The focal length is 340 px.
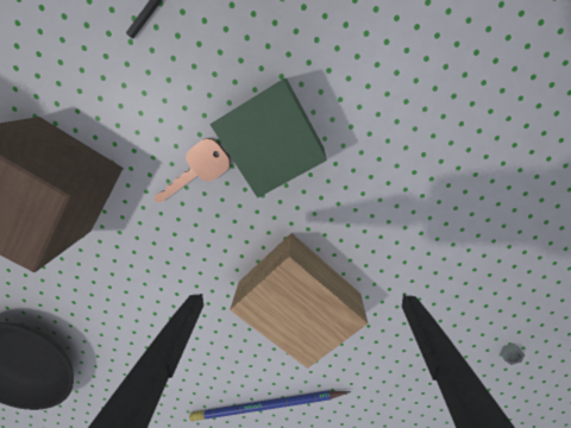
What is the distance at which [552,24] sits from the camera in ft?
0.546

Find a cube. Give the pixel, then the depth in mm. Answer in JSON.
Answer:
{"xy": [23, 189], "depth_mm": 161}

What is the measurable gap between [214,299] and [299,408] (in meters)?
0.125

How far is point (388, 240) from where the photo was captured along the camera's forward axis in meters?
0.218

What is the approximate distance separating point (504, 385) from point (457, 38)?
0.257 metres

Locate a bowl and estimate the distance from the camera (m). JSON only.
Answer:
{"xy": [14, 365], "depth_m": 0.273}

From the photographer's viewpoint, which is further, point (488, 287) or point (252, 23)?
point (488, 287)

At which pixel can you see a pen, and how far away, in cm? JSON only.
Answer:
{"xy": [265, 404], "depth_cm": 27.4}

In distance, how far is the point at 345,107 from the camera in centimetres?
18.8

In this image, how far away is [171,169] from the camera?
208 millimetres

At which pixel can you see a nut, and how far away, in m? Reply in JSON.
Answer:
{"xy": [512, 353], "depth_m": 0.240}

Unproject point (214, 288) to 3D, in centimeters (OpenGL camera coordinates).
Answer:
(-5.0, -5.2, -24.0)

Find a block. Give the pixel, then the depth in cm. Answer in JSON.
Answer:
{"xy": [299, 302], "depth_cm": 20.2}

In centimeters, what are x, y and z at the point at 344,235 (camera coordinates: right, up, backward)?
(3.8, -1.4, -21.9)

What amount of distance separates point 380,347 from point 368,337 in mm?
14

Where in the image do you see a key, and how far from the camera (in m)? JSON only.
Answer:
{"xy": [200, 165], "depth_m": 0.202}

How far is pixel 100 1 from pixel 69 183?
0.094 m

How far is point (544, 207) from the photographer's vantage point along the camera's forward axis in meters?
0.203

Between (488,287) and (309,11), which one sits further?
(488,287)

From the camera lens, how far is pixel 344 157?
0.653 feet

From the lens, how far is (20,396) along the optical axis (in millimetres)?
274

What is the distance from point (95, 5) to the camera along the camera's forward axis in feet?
0.579
